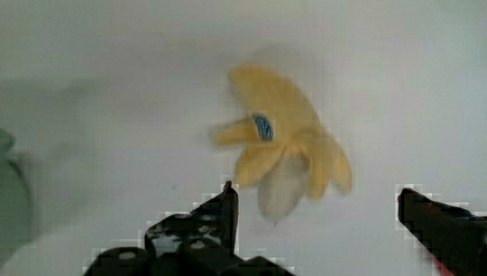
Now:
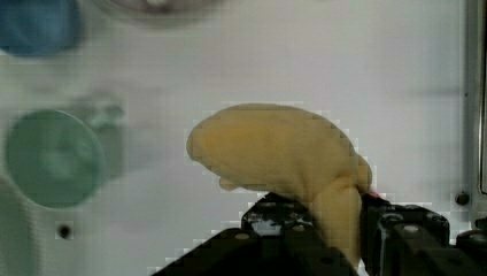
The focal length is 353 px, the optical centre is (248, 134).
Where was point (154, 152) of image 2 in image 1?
[83, 197]
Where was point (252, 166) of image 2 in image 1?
moved
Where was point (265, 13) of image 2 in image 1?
out of view
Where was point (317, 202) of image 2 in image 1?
moved
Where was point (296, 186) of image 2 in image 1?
moved
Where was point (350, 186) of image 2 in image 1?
moved
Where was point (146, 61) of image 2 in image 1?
[61, 43]
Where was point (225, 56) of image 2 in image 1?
[194, 17]
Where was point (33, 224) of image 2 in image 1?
out of view
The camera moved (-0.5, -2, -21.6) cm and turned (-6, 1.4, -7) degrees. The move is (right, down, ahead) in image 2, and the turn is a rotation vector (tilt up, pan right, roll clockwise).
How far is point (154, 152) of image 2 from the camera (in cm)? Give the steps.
In image 1: (83, 197)
Lens distortion: small
With the camera's turn undone = (83, 197) rotated by (6, -1.4, 7) degrees = (70, 139)
Parallax in x = 70 - 154 = -84 px
Pixels from centre = 70 - 248 = -178 px
Depth = (focal length · move right - pixels from centre · move ahead) / parallax = (353 · (-0.5) - (-178) · (-21.6)) / (-84) = (-176.5 - 3844.8) / (-84) = -4021.3 / (-84) = 47.9 cm
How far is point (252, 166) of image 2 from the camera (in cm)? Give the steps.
In image 1: it moved, so can't triangulate
Estimated depth ≈ 14.6 cm
